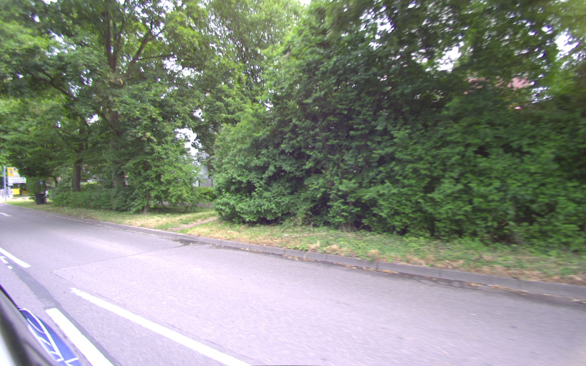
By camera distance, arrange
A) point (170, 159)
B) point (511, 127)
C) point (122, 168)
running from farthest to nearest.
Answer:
point (122, 168) > point (170, 159) > point (511, 127)

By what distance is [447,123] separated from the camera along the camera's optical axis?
5656 millimetres

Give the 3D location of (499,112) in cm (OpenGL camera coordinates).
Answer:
(373, 120, -538)

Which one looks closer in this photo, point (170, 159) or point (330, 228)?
point (330, 228)

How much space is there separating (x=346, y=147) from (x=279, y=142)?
2.03 metres

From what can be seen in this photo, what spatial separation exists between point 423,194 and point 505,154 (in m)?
1.48

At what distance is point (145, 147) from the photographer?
39.2 feet

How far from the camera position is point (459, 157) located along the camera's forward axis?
17.9ft

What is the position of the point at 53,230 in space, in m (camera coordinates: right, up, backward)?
(-8.97, -1.80, -11.65)

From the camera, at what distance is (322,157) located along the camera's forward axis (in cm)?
728

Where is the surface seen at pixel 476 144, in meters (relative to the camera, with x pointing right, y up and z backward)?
(3.54, 0.69, -5.72)

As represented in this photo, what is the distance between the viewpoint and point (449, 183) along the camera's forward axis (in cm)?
574

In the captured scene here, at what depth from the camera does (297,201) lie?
27.9 ft

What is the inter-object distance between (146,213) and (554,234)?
1362cm

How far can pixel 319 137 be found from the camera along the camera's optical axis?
291 inches

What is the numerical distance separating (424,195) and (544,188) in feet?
6.03

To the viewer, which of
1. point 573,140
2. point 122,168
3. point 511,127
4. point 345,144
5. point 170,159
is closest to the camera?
point 573,140

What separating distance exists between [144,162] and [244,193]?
578 cm

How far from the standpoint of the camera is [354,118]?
7.01m

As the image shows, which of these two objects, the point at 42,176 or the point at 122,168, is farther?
the point at 42,176

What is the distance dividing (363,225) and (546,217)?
3660 mm

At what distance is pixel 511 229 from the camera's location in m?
5.93

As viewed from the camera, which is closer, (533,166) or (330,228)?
(533,166)
